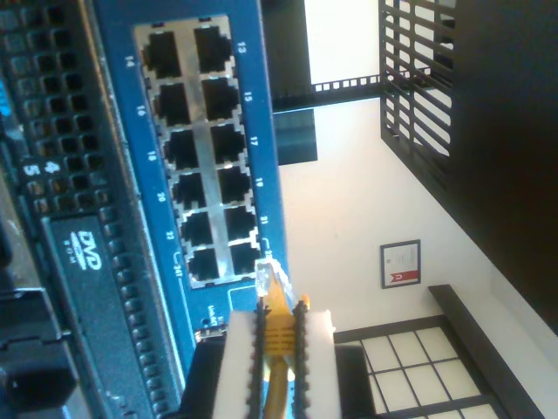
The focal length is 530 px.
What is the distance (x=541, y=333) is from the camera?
3.73 m

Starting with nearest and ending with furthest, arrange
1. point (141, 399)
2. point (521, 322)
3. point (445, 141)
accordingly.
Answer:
point (141, 399) < point (445, 141) < point (521, 322)

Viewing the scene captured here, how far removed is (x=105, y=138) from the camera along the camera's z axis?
145 millimetres

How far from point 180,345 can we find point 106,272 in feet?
0.15

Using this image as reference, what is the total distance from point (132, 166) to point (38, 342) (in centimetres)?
6.5

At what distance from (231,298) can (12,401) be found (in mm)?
80

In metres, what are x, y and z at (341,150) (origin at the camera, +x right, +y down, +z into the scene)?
(0.377, -0.386, 3.590)

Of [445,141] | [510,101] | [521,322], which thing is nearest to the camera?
[510,101]

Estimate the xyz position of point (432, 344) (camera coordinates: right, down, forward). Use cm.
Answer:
(108.1, 100.2, 391.9)

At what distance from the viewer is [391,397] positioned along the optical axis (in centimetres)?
364.7

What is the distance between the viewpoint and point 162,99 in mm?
155

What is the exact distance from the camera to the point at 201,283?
18.4 centimetres

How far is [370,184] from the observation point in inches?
147.03

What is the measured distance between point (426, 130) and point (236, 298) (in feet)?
1.08

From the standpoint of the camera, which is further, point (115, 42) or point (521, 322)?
point (521, 322)

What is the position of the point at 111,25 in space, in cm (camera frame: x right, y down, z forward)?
(-4.6, -4.8, 14.1)

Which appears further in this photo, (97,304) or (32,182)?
(97,304)

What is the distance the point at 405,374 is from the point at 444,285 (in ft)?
2.63

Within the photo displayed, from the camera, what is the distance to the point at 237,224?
176 millimetres

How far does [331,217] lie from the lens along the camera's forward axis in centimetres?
379.8

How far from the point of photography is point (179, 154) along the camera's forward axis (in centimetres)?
16.2

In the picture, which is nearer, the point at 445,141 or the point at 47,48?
the point at 47,48

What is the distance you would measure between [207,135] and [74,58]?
0.04 m
